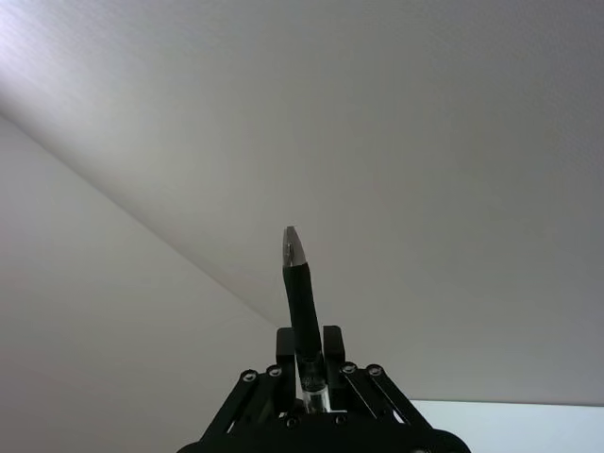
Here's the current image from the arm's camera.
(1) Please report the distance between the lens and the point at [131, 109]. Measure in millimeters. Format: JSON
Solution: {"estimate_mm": 436}
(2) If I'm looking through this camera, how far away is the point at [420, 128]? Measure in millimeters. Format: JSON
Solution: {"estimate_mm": 231}
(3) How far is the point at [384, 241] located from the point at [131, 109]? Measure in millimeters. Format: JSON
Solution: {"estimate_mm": 328}
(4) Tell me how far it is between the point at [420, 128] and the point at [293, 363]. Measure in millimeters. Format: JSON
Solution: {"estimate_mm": 162}
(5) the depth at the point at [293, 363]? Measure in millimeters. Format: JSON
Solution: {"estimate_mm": 149}
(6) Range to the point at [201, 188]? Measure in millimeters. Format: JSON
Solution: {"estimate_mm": 494}
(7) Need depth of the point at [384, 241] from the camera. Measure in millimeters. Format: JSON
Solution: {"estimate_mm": 351}
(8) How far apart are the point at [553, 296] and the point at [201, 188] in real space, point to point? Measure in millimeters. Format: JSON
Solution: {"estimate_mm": 402}
